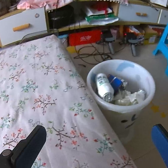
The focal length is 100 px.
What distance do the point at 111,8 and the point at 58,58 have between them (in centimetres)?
81.2

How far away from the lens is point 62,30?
32.12 inches

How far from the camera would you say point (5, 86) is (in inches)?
12.25

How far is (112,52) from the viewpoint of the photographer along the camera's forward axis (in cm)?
85.5

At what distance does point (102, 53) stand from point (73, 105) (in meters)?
0.694

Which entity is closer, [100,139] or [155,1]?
[100,139]

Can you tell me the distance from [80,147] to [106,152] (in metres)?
0.050

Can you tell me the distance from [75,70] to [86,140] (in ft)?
0.637

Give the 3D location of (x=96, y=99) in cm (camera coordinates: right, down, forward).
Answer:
(3.0, 3.5, 26.6)

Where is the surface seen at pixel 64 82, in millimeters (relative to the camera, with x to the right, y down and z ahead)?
(-50, -4, 300)

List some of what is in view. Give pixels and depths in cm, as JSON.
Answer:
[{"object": "blue container", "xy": [116, 82], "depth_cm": 36.6}, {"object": "white can", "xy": [104, 86], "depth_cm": 30.4}]

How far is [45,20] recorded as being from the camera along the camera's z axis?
72.7 cm

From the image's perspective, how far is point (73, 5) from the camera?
81.7cm

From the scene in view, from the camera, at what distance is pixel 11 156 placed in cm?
5.6

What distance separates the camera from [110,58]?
828 mm

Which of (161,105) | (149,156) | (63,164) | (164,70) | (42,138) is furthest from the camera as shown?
(164,70)

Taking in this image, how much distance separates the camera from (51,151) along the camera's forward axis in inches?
7.43

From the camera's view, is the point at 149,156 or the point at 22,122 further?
the point at 149,156
